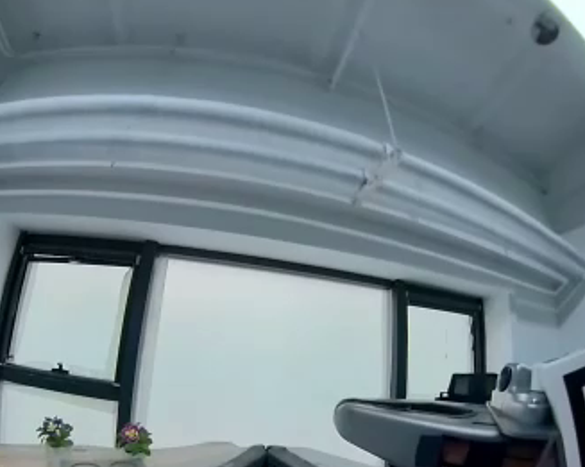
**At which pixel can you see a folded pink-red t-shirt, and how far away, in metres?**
There isn't a folded pink-red t-shirt in this view.

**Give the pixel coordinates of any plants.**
(58,430)

